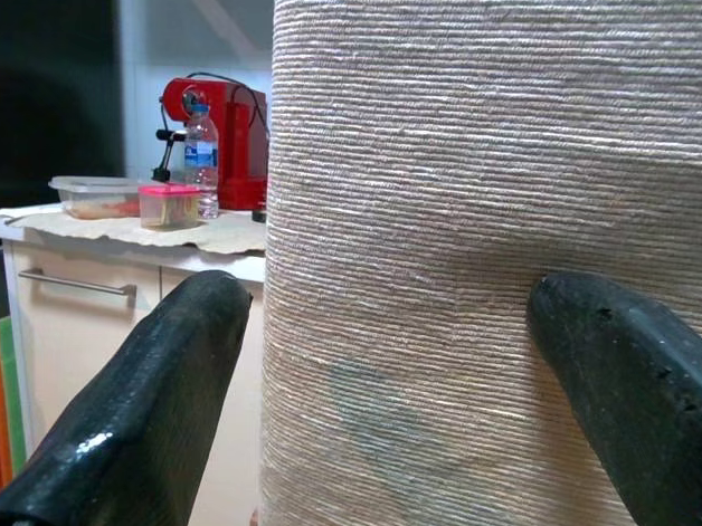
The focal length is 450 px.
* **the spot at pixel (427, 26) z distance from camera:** 0.09 m.
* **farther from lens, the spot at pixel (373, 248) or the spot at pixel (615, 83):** The spot at pixel (373, 248).
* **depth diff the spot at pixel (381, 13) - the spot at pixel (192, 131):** -0.74 m.
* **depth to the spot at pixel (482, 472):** 0.11 m.
